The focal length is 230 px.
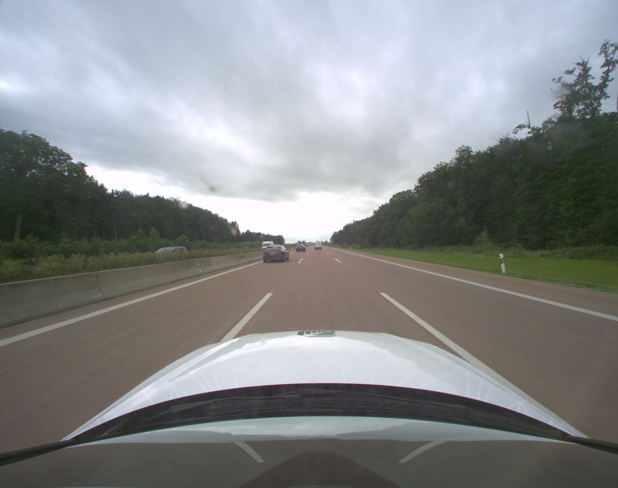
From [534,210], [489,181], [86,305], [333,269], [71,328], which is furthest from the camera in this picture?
[489,181]

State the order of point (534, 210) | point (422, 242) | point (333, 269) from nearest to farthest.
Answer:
point (333, 269)
point (534, 210)
point (422, 242)

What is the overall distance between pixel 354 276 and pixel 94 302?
899cm

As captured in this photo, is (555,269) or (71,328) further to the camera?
(555,269)

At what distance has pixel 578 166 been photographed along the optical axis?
3067 cm

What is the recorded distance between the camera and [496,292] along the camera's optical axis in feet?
22.9

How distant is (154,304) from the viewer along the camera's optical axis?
6038 millimetres

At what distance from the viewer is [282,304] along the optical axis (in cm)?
592

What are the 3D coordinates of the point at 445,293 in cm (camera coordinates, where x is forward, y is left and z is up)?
(688, -394, -151)

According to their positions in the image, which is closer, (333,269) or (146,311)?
(146,311)

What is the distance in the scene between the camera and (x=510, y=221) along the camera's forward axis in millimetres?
50601

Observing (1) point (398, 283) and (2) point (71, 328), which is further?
(1) point (398, 283)

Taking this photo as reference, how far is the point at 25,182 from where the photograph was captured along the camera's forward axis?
47.2 m

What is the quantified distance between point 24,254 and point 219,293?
158 feet

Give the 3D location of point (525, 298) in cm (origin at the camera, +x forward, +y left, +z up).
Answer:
(623, -573, -149)

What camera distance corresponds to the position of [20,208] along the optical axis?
50597 mm

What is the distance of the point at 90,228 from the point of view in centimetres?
7398

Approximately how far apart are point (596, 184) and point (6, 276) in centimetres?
4939

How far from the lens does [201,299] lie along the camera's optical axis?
6.48 meters

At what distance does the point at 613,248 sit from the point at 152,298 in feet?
134

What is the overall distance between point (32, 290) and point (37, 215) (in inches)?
2831

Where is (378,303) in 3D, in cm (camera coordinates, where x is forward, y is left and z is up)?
(596, -168, -154)

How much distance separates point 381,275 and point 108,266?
10.5 m
